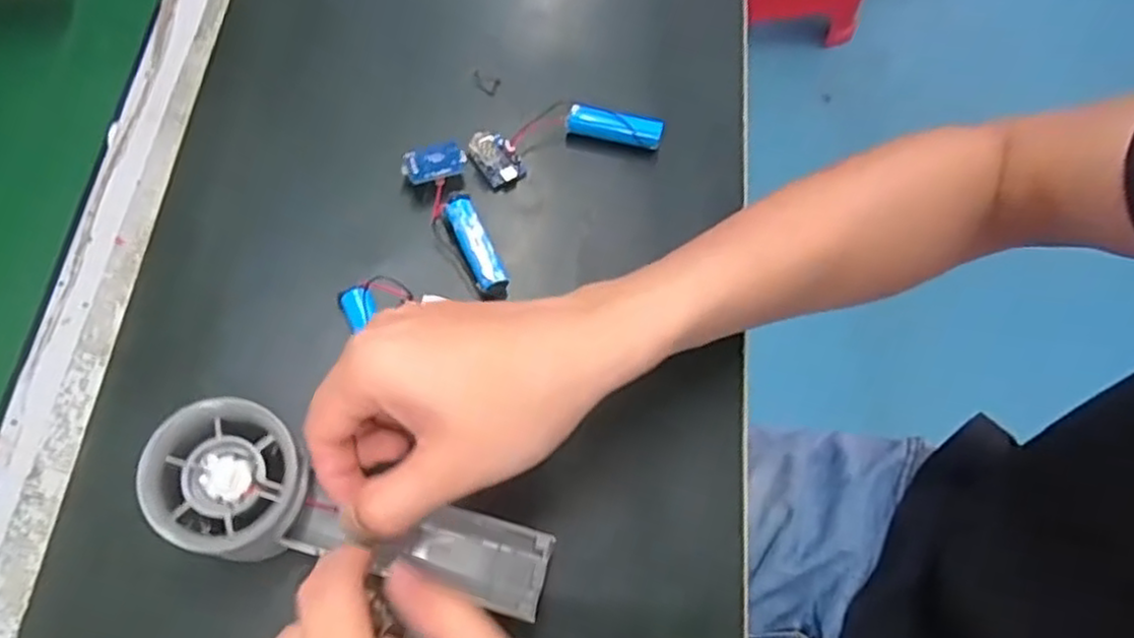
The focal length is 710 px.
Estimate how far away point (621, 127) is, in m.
0.38
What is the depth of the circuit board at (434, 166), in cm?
36.6
